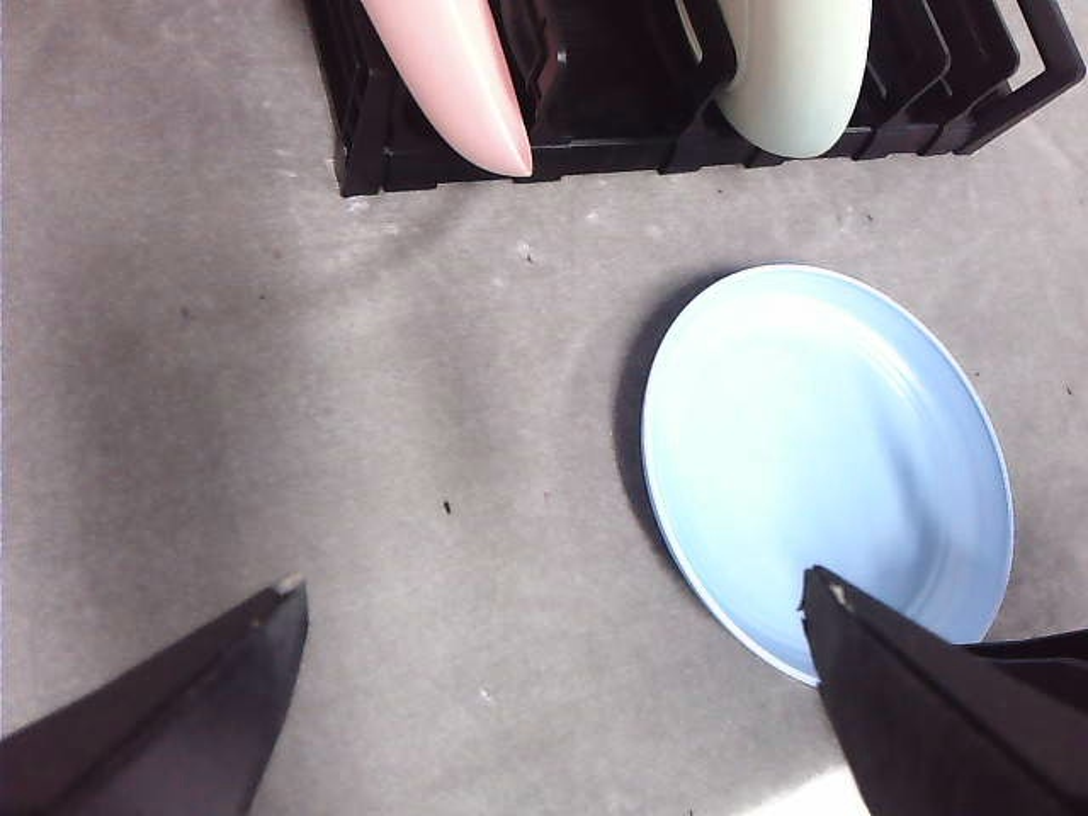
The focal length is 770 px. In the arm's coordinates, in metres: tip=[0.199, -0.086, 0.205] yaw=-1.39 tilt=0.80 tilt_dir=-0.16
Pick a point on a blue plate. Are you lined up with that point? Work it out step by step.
Blue plate: pixel (823, 459)
Going straight down, the gripper lands at: (395, 667)
Gap right in the picture ≈ 0.205 m
Gap up in the picture ≈ 0.103 m
Picture right, in the arm's axes = (cos(yaw), sin(yaw)) = (cos(-1.39), sin(-1.39)) = (0.180, -0.984)
Picture up, in the arm's axes = (-sin(yaw), cos(yaw)) = (0.984, 0.180)
Move = gap right × picture right + gap up × picture up = 0.205 × (0.180, -0.984) + 0.103 × (0.984, 0.180) = (0.138, -0.183) m
New position = tip + move = (0.199, -0.086) + (0.138, -0.183) = (0.337, -0.269) m
Length of the move = √(0.138² + (-0.183)²) = 0.229 m
Lined up (within 0.02 m)? 0.229 ≥ 0.02, so no
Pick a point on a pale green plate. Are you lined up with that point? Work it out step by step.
Pale green plate: pixel (793, 68)
Going straight down, the gripper lands at: (395, 667)
Gap right in the picture ≈ 0.116 m
Gap up in the picture ≈ 0.210 m
Picture right, in the arm's axes = (cos(yaw), sin(yaw)) = (cos(-1.39), sin(-1.39)) = (0.180, -0.984)
Picture up, in the arm's axes = (-sin(yaw), cos(yaw)) = (0.984, 0.180)
Move = gap right × picture right + gap up × picture up = 0.116 × (0.180, -0.984) + 0.210 × (0.984, 0.180) = (0.228, -0.076) m
New position = tip + move = (0.199, -0.086) + (0.228, -0.076) = (0.427, -0.162) m
Length of the move = √(0.228² + (-0.076)²) = 0.240 m
Lined up (within 0.02 m)? 0.240 ≥ 0.02, so no
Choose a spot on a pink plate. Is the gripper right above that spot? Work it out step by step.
Pink plate: pixel (453, 79)
Going straight down, the gripper lands at: (395, 667)
Gap right in the picture ≈ -0.011 m (as if seen from straight overhead; perspective puts the point's pixel right of the landing spot)
Gap up in the picture ≈ 0.166 m
Picture right, in the arm's axes = (cos(yaw), sin(yaw)) = (cos(-1.39), sin(-1.39)) = (0.180, -0.984)
Picture up, in the arm's axes = (-sin(yaw), cos(yaw)) = (0.984, 0.180)
Move = gap right × picture right + gap up × picture up = -0.011 × (0.180, -0.984) + 0.166 × (0.984, 0.180) = (0.161, 0.041) m
New position = tip + move = (0.199, -0.086) + (0.161, 0.041) = (0.360, -0.045) m
Length of the move = √(0.161² + 0.041²) = 0.166 m
Lined up (within 0.02 m)? 0.166 ≥ 0.02, so no
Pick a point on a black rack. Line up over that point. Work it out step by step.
Black rack: pixel (614, 145)
Going straight down, the gripper lands at: (395, 667)
Gap right in the picture ≈ 0.081 m
Gap up in the picture ≈ 0.235 m
Picture right, in the arm's axes = (cos(yaw), sin(yaw)) = (cos(-1.39), sin(-1.39)) = (0.180, -0.984)
Picture up, in the arm's axes = (-sin(yaw), cos(yaw)) = (0.984, 0.180)
Move = gap right × picture right + gap up × picture up = 0.081 × (0.180, -0.984) + 0.235 × (0.984, 0.180) = (0.246, -0.037) m
New position = tip + move = (0.199, -0.086) + (0.246, -0.037) = (0.445, -0.123) m
Length of the move = √(0.246² + (-0.037)²) = 0.249 m
Lined up already (within 0.02 m)? 0.249 ≥ 0.02, so no
